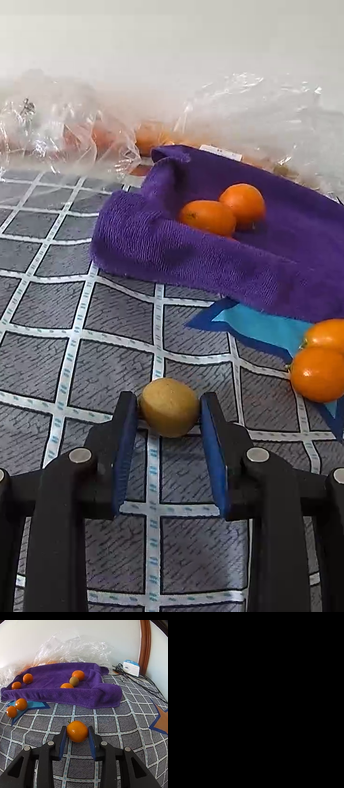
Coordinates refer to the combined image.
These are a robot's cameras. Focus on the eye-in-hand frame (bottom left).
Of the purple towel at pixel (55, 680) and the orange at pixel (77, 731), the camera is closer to the orange.
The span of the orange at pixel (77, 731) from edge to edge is 3 cm.
